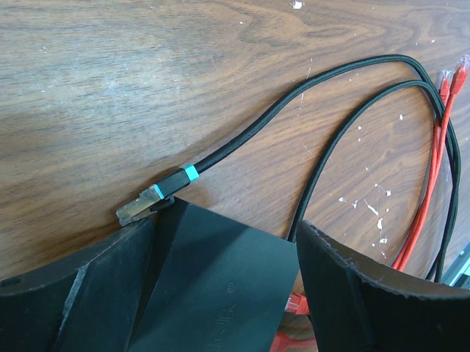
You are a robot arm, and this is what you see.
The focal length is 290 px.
the red plug at (297, 306) distance (gripper tips) (cm)	11.0
